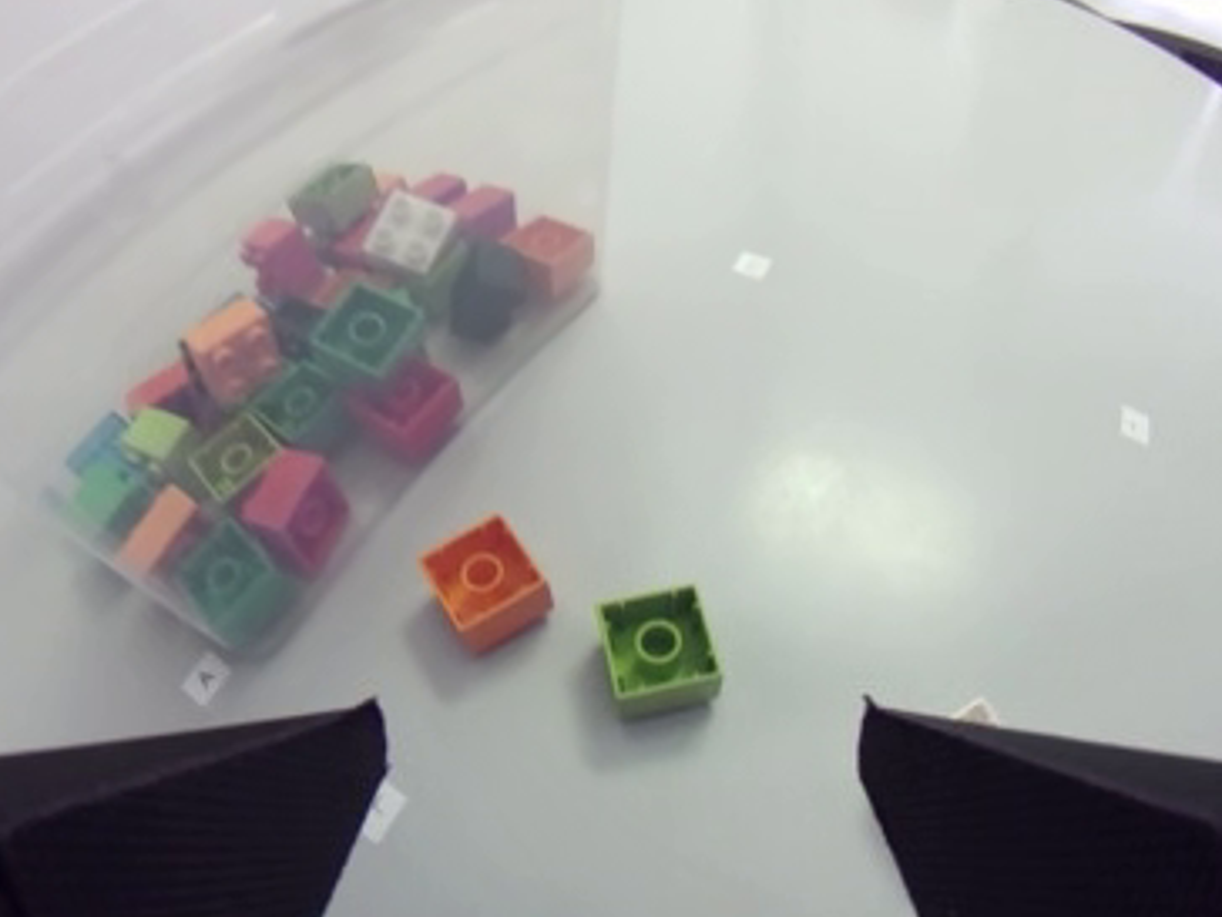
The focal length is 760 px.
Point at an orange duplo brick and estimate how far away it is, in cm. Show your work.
Pixel: (485, 579)
Endpoints: (460, 534), (516, 633)
Apparent size = √((516 - 460)² + (633 - 534)²) = 114 px
True size ≈ 3.8 cm
Depth = focal length · true size / apparent size = 760 · 3.8 / 114 = 25.3 cm
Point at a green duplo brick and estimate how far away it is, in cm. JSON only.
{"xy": [236, 586], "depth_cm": 21.5}
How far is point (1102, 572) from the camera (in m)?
0.246
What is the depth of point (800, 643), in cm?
24.1
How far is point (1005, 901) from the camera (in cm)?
6.3
